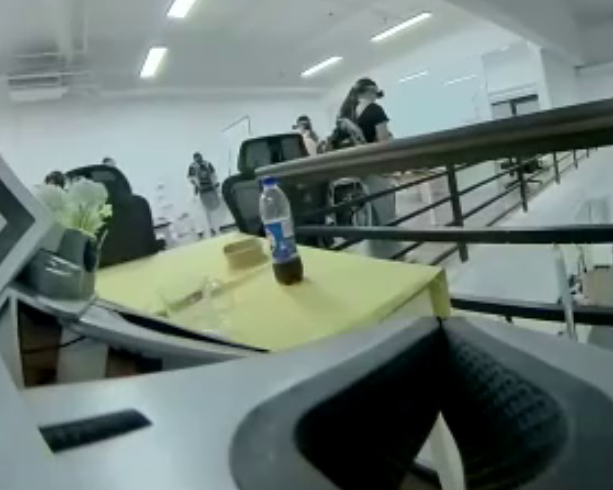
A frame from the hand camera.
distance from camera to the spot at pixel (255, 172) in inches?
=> Looks like 55.4 inches.
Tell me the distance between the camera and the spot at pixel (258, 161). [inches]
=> It's about 63.1 inches away.
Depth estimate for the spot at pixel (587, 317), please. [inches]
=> 20.0 inches or so.
